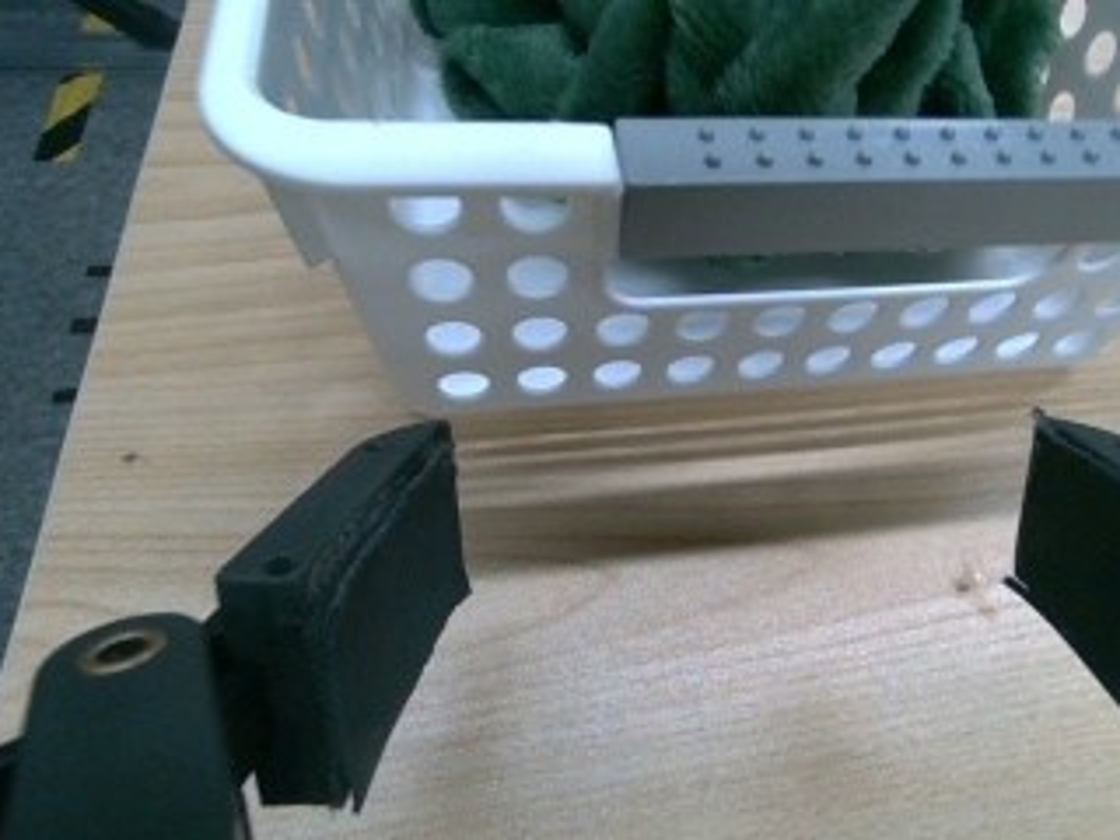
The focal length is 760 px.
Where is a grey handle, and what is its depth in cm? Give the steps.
Pixel: (740, 183)
Edges: (911, 120), (911, 246)
Apparent size = 246 - 120 = 126 px
Actual size ~ 1.6 cm
Depth = focal length * actual size / apparent size = 760 * 1.6 / 126 = 9.7 cm
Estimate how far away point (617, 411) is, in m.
0.158
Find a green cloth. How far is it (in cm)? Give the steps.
Pixel: (544, 61)
Edges: (442, 61), (1048, 61)
Apparent size = 1048 - 442 = 606 px
Actual size ~ 13.5 cm
Depth = focal length * actual size / apparent size = 760 * 13.5 / 606 = 16.9 cm
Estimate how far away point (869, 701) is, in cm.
13.3
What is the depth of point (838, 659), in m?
0.136
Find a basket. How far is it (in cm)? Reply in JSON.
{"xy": [974, 243], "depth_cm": 10.5}
